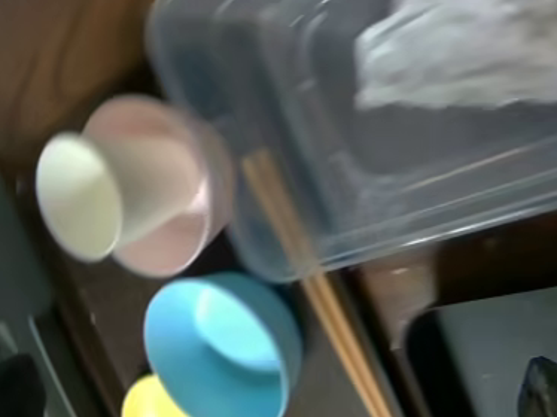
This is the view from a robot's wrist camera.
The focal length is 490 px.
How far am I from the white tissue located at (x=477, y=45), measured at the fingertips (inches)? 7.4in.
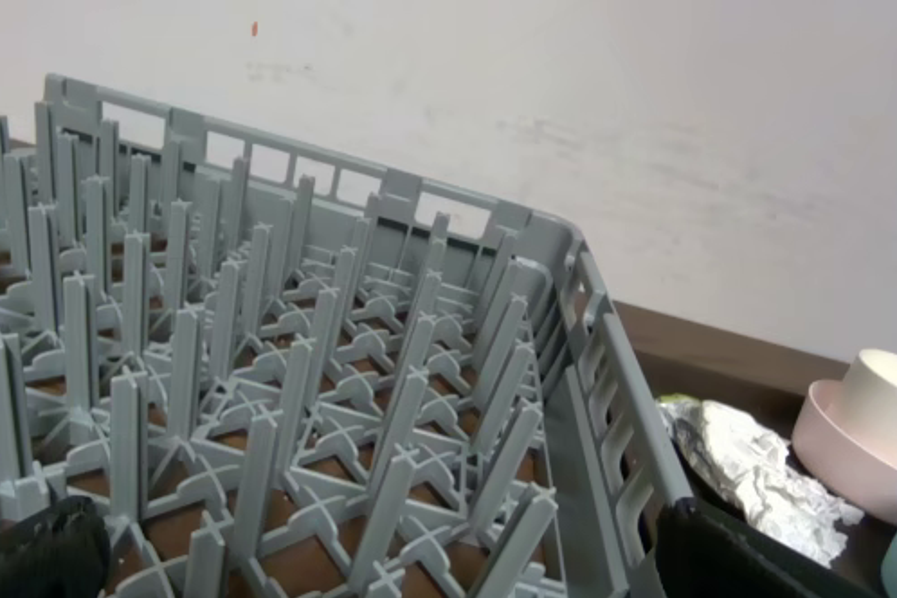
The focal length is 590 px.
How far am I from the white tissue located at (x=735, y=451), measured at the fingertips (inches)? 14.6in.
